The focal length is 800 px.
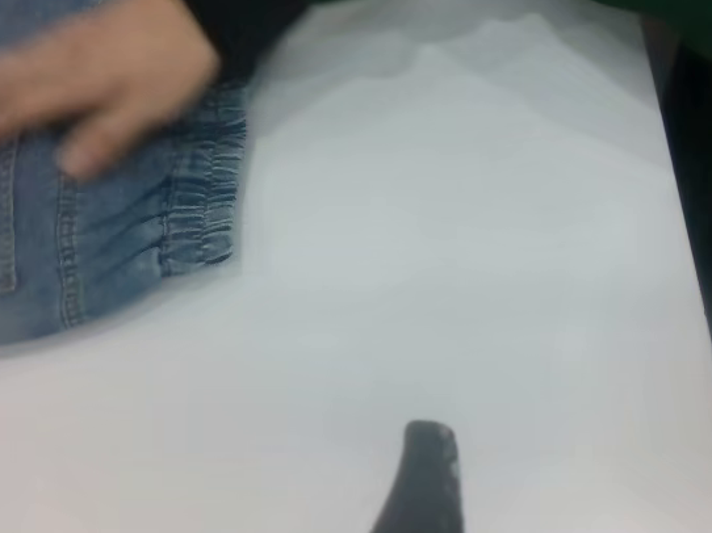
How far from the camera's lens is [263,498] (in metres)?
0.401

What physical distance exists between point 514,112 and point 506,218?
8.7 cm

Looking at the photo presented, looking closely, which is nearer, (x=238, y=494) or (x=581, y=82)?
(x=238, y=494)

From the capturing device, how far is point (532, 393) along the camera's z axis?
427 millimetres

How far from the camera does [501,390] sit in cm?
42.8

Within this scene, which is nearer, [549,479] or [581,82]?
[549,479]

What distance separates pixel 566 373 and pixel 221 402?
18.6cm

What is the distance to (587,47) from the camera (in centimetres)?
56.1

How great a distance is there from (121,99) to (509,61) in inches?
10.79

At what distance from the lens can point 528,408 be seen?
422 millimetres

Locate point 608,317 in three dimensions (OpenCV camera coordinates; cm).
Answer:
(14.2, 2.8, 45.0)

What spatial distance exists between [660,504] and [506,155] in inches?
9.03

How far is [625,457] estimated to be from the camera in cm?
40.6

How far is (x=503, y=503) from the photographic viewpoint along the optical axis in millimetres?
396

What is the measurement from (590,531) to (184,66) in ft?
1.010

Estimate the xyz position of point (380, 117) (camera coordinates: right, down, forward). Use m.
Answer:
(0.016, -0.100, 0.533)

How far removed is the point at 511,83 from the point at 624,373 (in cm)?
21.9

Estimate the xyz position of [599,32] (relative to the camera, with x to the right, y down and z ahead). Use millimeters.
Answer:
(173, -167, 570)

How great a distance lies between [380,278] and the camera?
0.467m

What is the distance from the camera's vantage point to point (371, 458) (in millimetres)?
410
